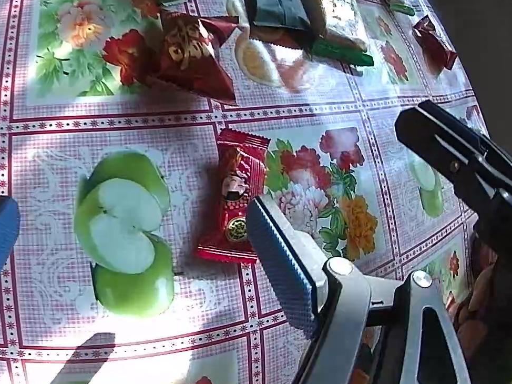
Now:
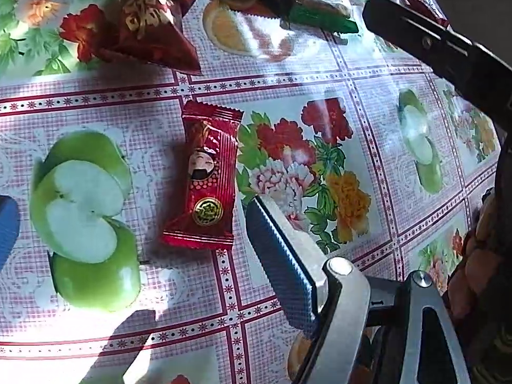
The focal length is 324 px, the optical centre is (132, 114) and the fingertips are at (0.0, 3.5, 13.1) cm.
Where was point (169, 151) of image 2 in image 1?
[203, 173]
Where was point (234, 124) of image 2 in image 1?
[262, 150]
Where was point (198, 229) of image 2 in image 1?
[229, 244]
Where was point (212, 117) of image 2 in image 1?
[243, 143]
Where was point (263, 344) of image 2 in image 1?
[278, 350]
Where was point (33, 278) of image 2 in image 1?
[75, 287]
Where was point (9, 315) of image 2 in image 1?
[49, 321]
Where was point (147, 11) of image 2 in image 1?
[190, 43]
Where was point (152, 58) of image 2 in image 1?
[193, 87]
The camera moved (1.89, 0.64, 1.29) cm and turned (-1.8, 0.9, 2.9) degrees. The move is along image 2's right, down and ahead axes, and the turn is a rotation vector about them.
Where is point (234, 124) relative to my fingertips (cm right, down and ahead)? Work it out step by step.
In image 1: (262, 150)
Lens distortion: too large to triangulate
Depth by eye: about 15.4 cm
Right of the camera: about 5.1 cm
Down from the camera: about 0.5 cm
From the fingertips = (right, down, depth) - fingertips = (5.1, 0.5, 15.4) - (0.0, 3.5, 13.1) = (5.1, -3.0, 2.3) cm
Between the fingers? no
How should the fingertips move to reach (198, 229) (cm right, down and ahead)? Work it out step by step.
In image 1: (229, 244)
Lens distortion: too large to triangulate
Depth by eye: about 13.2 cm
Right of the camera: about 2.9 cm
Down from the camera: about 5.0 cm
From the fingertips = (right, down, depth) - fingertips = (2.9, 5.0, 13.2) - (0.0, 3.5, 13.1) = (2.9, 1.5, 0.1) cm
Between the fingers? maybe
